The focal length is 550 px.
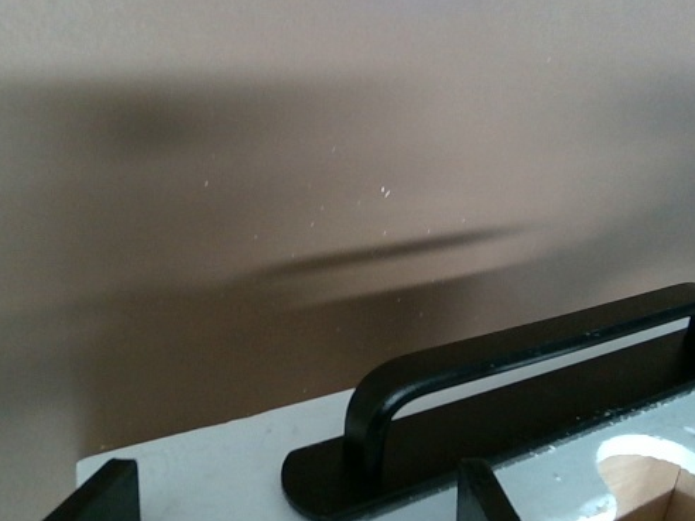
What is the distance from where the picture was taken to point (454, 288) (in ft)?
1.202

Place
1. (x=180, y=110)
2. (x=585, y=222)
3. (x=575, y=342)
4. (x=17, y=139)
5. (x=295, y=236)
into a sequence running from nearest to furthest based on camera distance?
(x=575, y=342), (x=17, y=139), (x=180, y=110), (x=295, y=236), (x=585, y=222)

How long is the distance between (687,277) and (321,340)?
1.172 ft

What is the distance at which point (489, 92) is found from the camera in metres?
0.321

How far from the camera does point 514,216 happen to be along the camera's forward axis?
0.367 metres

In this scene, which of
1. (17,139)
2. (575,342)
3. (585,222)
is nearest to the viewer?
(575,342)

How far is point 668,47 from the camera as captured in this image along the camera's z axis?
0.374 m

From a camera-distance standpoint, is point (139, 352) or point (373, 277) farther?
point (373, 277)

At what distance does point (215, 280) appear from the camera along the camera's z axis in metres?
0.285

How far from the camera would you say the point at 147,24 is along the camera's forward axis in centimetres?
22.7

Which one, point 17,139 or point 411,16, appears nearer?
point 17,139

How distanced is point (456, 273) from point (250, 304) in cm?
14.0

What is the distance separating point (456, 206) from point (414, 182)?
37mm

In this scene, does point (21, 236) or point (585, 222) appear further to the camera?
point (585, 222)

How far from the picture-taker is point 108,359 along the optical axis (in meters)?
0.274

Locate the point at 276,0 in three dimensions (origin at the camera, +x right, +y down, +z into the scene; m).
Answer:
(-0.033, -0.118, 0.247)

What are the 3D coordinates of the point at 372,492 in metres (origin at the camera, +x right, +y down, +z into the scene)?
(0.007, 0.067, 0.157)

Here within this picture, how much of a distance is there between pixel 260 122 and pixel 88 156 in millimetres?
80

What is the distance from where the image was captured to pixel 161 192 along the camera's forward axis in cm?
25.6

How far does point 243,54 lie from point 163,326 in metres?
0.141

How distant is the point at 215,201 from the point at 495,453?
17.3 centimetres

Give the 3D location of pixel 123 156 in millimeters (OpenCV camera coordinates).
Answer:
(-100, -47, 242)

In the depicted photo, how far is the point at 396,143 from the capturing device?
305 millimetres
